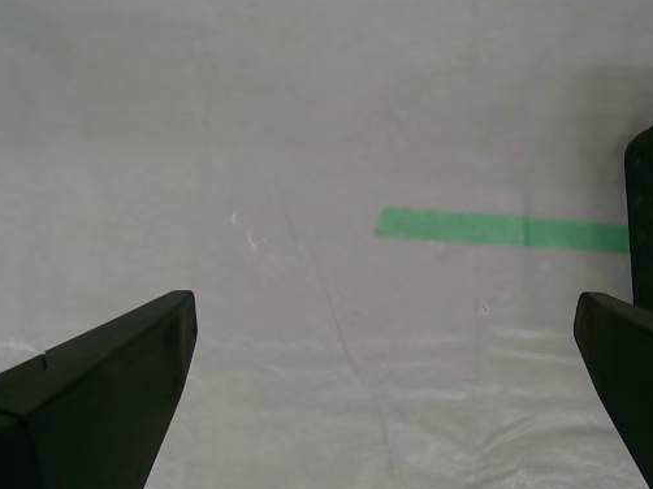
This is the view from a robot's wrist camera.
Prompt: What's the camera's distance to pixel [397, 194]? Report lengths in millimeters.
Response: 319 millimeters

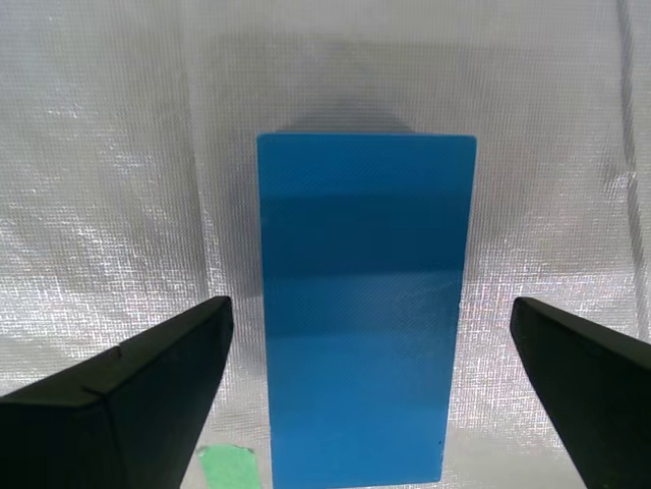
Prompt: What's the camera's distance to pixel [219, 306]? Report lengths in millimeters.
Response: 98 millimeters

